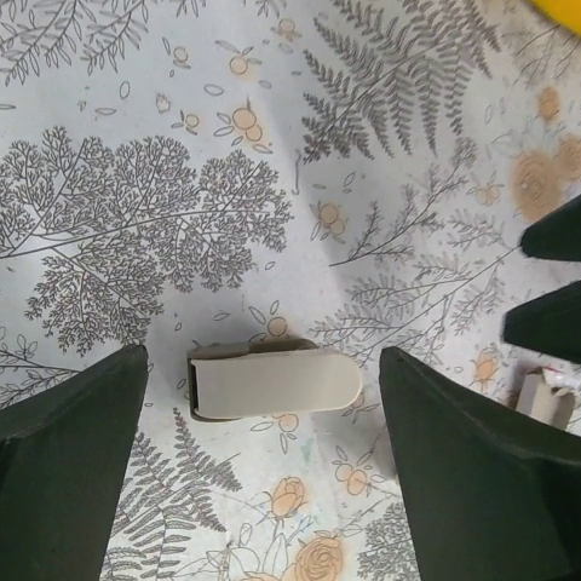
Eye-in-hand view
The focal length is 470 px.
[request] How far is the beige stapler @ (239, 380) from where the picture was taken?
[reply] 177 mm
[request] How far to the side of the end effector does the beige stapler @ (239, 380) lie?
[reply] 9 mm to the left
